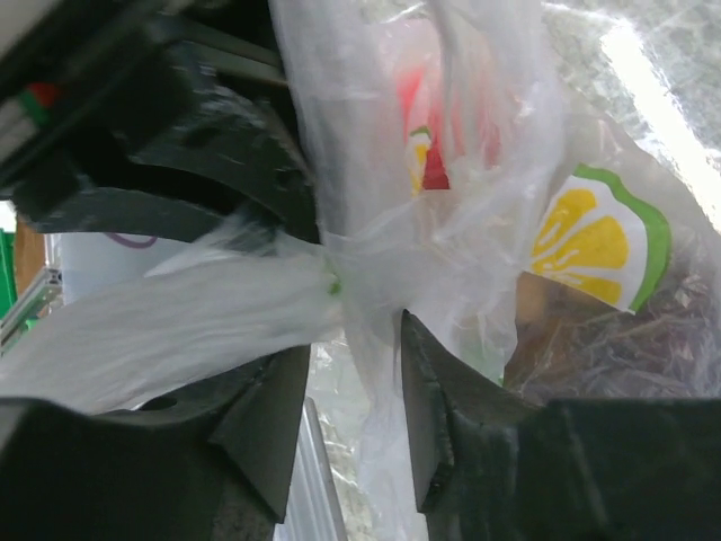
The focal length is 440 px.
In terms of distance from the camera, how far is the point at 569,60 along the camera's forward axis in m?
0.27

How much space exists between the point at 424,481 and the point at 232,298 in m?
0.06

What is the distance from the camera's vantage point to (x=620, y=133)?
0.24 m

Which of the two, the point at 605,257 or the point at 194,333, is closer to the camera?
the point at 194,333

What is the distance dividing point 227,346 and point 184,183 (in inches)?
1.62

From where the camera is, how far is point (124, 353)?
92mm

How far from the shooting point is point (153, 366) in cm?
9.5

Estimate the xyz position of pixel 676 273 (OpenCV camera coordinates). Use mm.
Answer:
(151, 2, 216)

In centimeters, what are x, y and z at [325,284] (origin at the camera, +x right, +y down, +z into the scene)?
(-1.3, 0.5, 12.6)

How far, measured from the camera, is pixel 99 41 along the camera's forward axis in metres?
0.08

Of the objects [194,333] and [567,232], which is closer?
[194,333]

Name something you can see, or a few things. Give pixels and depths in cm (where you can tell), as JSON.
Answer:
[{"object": "red fruit", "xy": [452, 107]}, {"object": "knot", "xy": [352, 271], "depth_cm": 13.7}, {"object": "yellow lemon slice", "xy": [593, 242], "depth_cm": 19.9}]

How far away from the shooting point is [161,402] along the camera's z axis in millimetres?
76

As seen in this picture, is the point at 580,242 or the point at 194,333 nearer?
the point at 194,333

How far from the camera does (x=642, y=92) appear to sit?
241 mm

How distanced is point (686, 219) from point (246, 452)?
238 mm

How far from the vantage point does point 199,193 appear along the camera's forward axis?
4.44 inches
